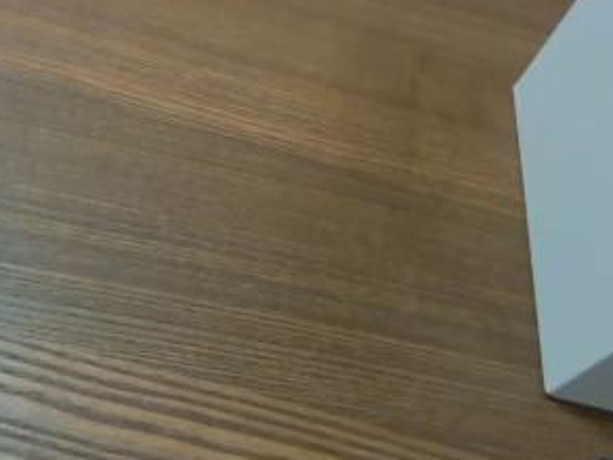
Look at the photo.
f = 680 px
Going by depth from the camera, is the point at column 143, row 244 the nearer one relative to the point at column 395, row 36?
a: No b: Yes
b
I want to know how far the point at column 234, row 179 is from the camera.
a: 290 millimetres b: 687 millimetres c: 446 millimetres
a
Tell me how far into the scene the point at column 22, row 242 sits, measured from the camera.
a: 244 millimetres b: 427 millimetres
a
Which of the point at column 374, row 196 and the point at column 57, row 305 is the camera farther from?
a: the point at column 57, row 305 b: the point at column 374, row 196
b
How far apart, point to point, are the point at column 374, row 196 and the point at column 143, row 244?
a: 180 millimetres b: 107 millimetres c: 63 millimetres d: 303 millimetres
b
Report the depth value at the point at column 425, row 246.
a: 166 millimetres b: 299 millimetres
b
